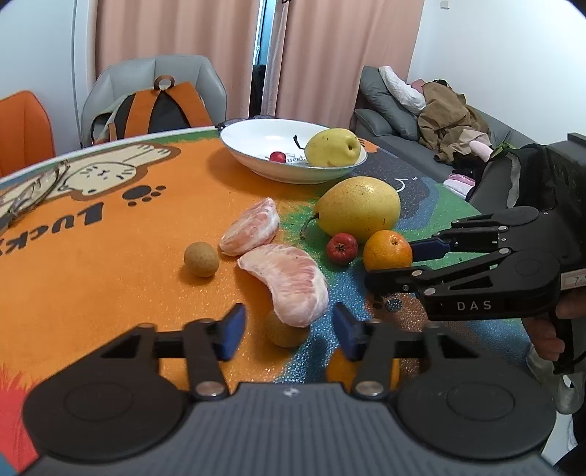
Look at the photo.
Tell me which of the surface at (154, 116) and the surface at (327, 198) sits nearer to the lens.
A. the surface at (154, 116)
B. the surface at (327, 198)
B
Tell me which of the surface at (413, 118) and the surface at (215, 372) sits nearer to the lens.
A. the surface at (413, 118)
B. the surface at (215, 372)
B
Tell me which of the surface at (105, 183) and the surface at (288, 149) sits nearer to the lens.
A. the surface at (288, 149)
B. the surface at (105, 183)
B
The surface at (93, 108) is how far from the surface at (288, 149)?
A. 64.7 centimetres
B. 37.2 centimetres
A
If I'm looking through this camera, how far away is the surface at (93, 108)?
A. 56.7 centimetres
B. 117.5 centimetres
A
